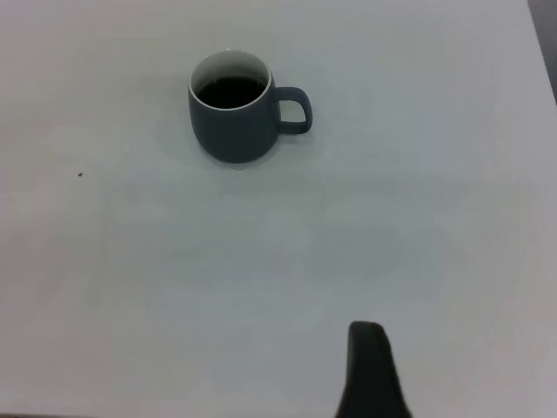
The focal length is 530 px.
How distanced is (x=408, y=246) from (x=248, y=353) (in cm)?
18.4

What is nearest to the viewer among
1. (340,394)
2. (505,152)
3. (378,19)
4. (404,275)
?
(340,394)

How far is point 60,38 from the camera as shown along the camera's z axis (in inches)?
25.48

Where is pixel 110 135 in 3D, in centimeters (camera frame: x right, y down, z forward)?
(-17.7, -8.5, 57.7)

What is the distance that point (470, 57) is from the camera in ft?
2.072

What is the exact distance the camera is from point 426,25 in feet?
2.155

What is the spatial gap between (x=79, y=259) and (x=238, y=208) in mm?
159

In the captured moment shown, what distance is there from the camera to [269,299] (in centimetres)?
48.8

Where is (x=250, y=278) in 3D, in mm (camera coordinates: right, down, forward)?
(-22, 61, 498)

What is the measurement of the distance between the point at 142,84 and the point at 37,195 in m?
0.173

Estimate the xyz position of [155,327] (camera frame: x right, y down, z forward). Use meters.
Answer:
(-0.106, 0.102, 0.475)

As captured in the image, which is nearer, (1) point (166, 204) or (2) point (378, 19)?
(1) point (166, 204)

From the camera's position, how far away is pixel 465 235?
0.518 meters

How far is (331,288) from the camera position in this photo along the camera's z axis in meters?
0.492

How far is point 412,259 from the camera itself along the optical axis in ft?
1.661

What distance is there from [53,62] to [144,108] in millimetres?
133

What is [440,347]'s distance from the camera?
1.528ft

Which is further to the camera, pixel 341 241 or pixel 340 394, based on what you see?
pixel 341 241

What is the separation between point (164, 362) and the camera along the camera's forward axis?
0.460m

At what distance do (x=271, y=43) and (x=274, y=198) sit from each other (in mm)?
216

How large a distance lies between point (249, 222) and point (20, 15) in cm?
41.3

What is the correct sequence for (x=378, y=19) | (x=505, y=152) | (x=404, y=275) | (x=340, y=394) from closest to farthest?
(x=340, y=394)
(x=404, y=275)
(x=505, y=152)
(x=378, y=19)

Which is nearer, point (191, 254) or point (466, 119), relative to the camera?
point (191, 254)
